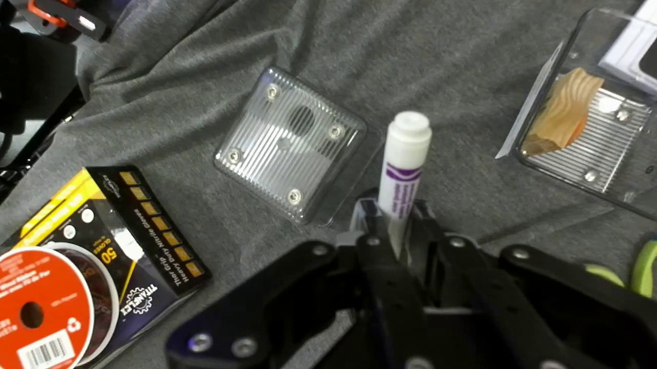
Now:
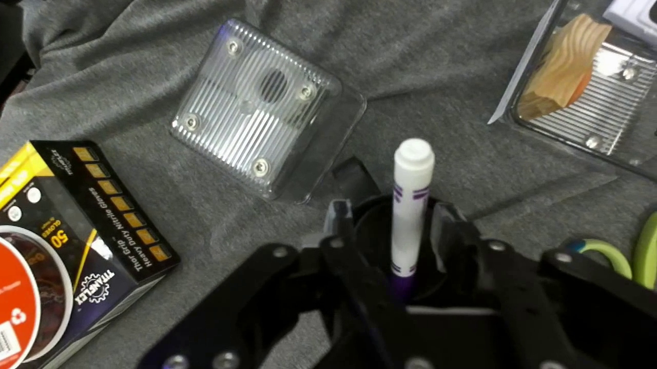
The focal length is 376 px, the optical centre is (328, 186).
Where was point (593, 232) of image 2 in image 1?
[593, 258]
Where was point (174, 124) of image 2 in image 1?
[218, 156]
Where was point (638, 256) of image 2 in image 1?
[634, 281]
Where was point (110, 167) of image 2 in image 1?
[150, 190]
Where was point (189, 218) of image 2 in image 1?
[221, 237]
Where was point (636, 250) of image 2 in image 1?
[633, 275]
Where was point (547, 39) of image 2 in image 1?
[550, 84]
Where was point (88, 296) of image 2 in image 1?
[132, 308]
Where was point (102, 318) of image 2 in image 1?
[143, 327]
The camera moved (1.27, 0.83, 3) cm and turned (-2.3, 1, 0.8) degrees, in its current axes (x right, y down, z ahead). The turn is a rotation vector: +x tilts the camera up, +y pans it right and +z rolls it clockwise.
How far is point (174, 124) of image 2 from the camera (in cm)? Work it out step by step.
Same point in image 1: (218, 156)
Lens distortion: small
Without the rotation = (218, 156) rotated by (2.3, -1, -0.8) degrees = (210, 142)
Parallax in x = 210 - 174 = 36 px
Pixels from centre = 210 - 328 = -118 px
Depth = (focal length · move right - pixels from centre · move ahead) / parallax = (376 · 1.27 - (-118) · 3) / 36 = (477.52 - (-354)) / 36 = 831.52 / 36 = 23.1 cm
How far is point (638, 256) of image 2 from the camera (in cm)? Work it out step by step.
Same point in image 1: (634, 281)
Lens distortion: small
Without the rotation = (634, 281) rotated by (2.3, -1, -0.8) degrees = (622, 260)
Parallax in x = 622 - 638 = -16 px
Pixels from centre = 622 - 328 = 294 px
Depth = (focal length · move right - pixels from centre · move ahead) / parallax = (376 · 1.27 - 294 · 3) / (-16) = (477.52 - 882) / (-16) = -404.48 / (-16) = 25.3 cm
